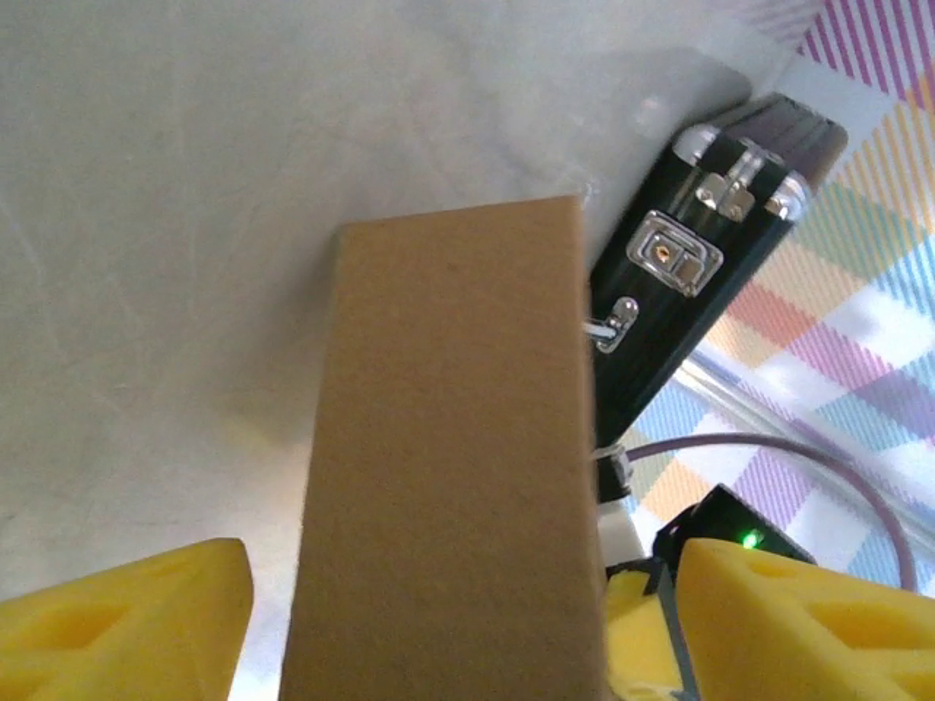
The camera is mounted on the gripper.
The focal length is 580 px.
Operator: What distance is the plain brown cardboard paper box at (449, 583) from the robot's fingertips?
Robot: 2.5 cm.
